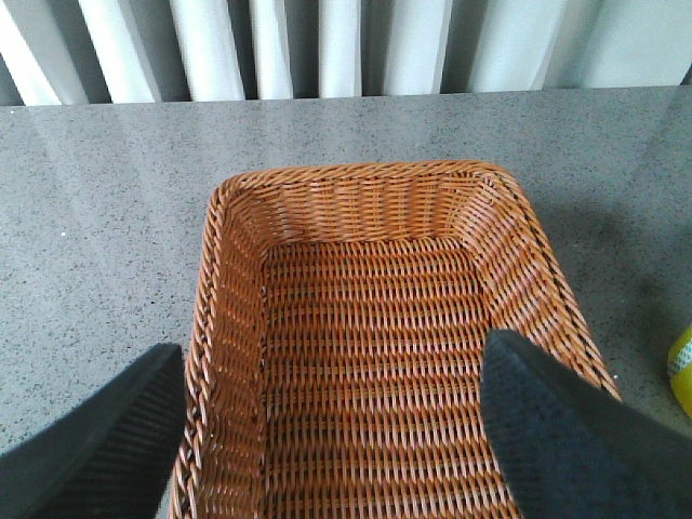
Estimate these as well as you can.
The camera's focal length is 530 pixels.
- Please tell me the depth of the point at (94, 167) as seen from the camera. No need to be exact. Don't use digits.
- Fifty-three centimetres.
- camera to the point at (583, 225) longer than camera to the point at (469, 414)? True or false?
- True.
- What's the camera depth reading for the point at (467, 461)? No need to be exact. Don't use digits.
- Thirty-three centimetres.
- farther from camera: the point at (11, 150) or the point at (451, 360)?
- The point at (11, 150).
